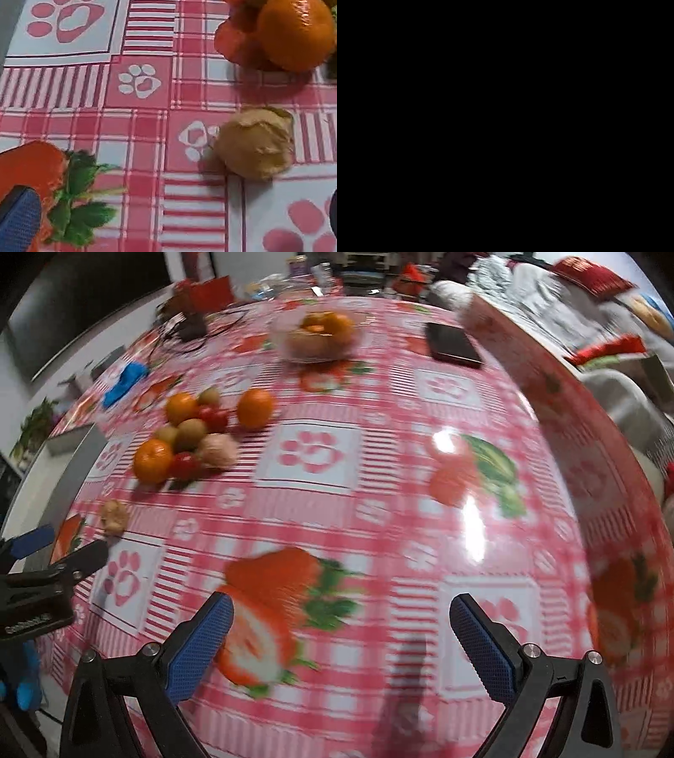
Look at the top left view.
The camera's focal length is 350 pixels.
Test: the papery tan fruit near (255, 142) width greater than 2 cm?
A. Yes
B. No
A
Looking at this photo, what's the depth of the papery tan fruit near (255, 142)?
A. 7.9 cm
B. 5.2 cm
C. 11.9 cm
C
